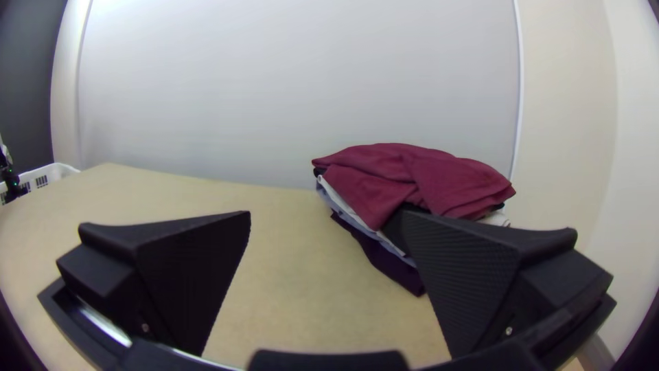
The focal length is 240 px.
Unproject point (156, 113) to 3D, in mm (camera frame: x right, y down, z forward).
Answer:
(-585, -148, 630)

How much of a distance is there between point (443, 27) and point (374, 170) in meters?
0.492

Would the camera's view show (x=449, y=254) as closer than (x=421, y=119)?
Yes

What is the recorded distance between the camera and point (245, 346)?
15.4 cm

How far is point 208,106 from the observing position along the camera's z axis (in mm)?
615

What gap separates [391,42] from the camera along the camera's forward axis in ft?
1.817

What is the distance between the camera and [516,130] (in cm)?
57.9

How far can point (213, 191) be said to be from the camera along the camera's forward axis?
0.513 meters

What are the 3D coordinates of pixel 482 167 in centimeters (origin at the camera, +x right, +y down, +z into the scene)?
(21.4, 1.5, 28.1)

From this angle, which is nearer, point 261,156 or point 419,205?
point 419,205

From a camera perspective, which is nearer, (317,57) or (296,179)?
(317,57)

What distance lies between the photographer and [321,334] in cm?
18.1

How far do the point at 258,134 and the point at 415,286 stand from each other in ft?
1.752

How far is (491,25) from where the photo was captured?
20.15 inches

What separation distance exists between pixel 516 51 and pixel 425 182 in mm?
657

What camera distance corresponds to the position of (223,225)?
0.250 ft

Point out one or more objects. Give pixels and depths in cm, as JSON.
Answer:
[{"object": "maroon cloth", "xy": [412, 172], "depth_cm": 30.4}]

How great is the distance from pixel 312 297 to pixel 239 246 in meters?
0.190
